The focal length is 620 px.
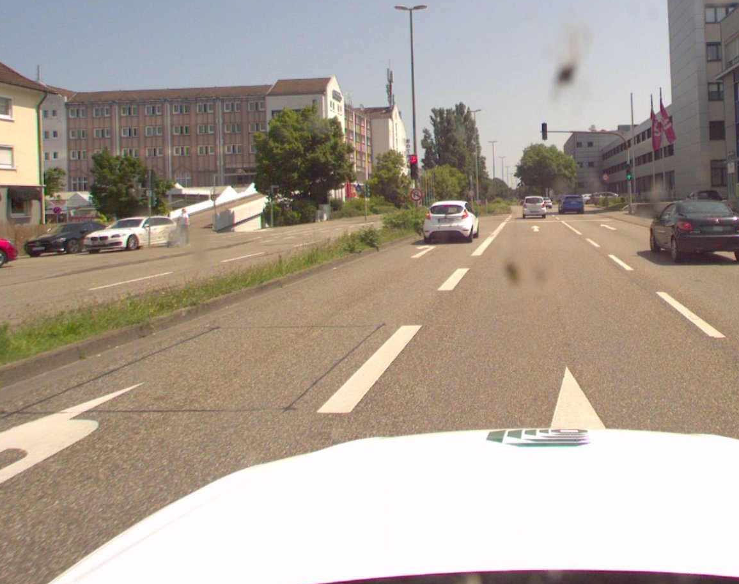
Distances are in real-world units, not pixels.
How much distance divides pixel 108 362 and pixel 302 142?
51554 mm

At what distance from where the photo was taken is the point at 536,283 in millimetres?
10447

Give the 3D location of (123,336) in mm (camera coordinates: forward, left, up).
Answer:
(7921, 2555, -415)

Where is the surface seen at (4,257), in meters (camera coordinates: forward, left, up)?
(24.38, 11.55, 1.37)

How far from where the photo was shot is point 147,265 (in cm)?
2158

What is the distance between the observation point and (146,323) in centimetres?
826

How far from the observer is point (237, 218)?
208ft

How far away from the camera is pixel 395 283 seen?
11612mm

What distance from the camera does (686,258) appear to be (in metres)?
11.6

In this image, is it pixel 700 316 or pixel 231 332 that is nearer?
pixel 700 316

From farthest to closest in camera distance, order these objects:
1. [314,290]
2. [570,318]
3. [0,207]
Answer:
[0,207] > [314,290] > [570,318]

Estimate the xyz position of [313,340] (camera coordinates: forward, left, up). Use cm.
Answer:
(733, 52, -50)

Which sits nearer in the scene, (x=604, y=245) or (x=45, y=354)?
(x=45, y=354)

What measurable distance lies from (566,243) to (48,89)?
37.1 metres

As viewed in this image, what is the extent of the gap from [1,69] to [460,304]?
138 feet

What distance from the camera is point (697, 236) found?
37.1 feet

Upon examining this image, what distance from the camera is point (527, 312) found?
8010 mm

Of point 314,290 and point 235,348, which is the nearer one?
point 235,348

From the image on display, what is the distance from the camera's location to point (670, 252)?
14.4 metres

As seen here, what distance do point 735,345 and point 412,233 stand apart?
19.8m

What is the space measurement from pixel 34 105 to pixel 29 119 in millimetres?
1014

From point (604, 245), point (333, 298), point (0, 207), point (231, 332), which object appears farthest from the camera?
point (0, 207)

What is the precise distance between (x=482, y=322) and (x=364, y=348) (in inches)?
64.0
